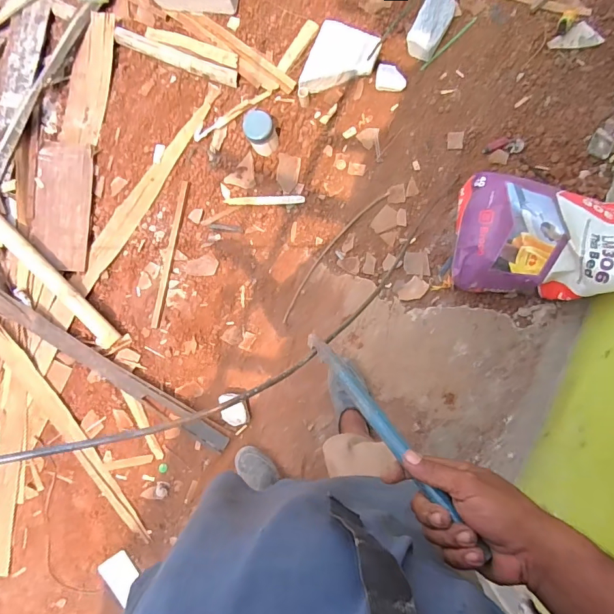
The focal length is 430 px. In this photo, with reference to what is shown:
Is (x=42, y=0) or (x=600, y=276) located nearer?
(x=600, y=276)

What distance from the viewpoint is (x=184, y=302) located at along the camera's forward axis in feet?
4.52

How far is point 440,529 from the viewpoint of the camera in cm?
40.5

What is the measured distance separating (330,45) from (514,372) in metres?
1.16

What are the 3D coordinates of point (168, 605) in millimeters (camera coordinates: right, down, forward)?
(-96, 208, 298)

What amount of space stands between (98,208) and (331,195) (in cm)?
77.3

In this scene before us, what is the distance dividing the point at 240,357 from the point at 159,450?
1.234ft

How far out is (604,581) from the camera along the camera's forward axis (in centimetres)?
34.1

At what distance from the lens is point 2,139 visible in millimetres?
1384

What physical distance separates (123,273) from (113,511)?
74.3 cm

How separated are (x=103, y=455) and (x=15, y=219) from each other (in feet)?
2.66

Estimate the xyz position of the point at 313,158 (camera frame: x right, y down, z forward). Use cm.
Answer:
(2.2, -48.4, 139.2)

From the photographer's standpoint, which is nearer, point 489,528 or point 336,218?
point 489,528

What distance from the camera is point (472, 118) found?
54.53 inches

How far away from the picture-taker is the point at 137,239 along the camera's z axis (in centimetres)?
141.9

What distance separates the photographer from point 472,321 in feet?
4.25

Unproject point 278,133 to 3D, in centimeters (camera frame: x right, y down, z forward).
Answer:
(-9.3, -56.9, 140.9)

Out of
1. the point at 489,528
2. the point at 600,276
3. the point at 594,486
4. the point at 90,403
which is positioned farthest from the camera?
the point at 90,403

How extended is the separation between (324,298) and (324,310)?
39 millimetres

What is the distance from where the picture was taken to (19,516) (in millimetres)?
1326

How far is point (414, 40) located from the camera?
137.1 cm

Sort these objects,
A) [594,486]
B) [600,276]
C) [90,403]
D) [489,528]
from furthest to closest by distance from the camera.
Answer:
1. [90,403]
2. [600,276]
3. [594,486]
4. [489,528]

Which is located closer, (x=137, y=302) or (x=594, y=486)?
(x=594, y=486)
